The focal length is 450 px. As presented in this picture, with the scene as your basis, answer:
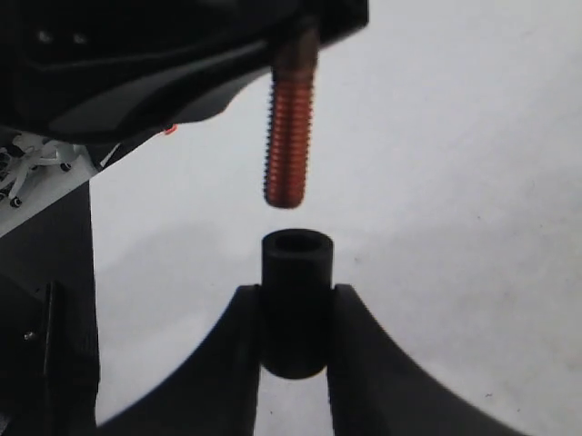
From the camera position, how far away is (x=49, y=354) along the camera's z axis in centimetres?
35.1

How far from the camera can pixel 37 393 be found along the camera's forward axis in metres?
0.330

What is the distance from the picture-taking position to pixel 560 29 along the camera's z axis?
37.6cm

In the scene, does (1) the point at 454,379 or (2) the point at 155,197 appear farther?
(2) the point at 155,197

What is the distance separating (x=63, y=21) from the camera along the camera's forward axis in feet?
0.247

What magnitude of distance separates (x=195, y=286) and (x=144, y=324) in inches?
1.84

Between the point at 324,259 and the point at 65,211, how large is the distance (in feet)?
1.738

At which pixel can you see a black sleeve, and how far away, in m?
[296,304], 0.103 m

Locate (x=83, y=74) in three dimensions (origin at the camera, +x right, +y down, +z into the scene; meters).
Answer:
(-0.036, -0.021, 0.077)

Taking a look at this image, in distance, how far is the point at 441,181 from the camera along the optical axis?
0.314 meters

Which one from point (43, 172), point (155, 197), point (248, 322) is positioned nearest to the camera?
point (248, 322)

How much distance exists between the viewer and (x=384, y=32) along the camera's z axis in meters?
0.515

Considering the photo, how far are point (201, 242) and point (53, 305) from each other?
0.477 ft

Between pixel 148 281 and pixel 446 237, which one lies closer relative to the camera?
pixel 446 237

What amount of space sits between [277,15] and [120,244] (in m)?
0.413

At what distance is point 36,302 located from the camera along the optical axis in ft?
1.309

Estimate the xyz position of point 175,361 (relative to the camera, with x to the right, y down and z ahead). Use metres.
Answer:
(-0.081, 0.111, 0.302)

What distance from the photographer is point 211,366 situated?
0.257 ft
